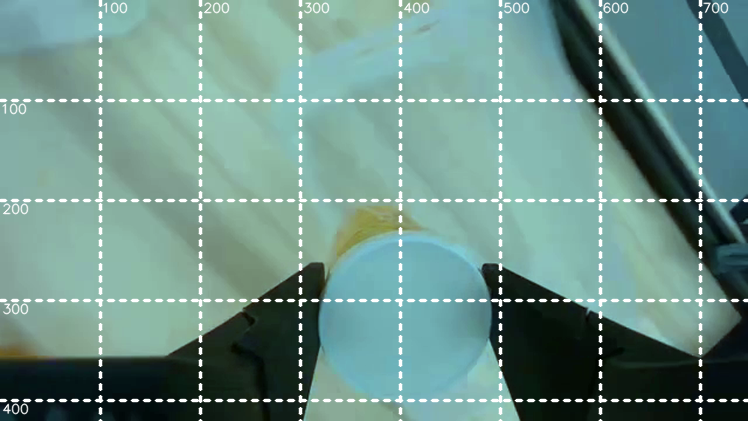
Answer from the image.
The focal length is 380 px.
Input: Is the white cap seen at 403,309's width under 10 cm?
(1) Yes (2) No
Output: (1)
